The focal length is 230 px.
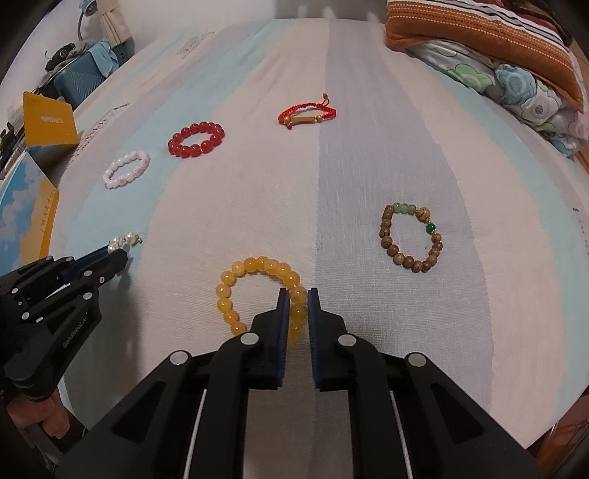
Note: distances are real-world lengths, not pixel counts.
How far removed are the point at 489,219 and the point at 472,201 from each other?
0.03 meters

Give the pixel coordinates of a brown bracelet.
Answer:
(411, 236)

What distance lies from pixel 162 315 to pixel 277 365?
0.402 feet

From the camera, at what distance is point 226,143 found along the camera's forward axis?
8.91 inches

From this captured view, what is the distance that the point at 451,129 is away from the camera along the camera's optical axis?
257 mm

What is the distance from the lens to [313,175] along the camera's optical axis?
0.20m

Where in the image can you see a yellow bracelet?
(235, 295)

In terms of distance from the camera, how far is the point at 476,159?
222 mm

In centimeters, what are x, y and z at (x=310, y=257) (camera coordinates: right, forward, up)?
(0.7, 16.1, -1.3)

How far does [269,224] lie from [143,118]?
0.35m

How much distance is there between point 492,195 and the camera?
0.631ft

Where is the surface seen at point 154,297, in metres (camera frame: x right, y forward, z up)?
(-0.114, 0.147, -0.045)

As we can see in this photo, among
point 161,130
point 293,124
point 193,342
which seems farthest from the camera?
point 161,130

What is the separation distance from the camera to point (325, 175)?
0.20 meters

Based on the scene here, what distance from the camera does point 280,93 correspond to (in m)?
0.29

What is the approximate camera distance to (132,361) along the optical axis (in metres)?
0.12

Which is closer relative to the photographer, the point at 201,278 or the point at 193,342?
the point at 193,342

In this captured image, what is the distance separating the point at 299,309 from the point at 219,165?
0.520ft

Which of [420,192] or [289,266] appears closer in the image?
[289,266]
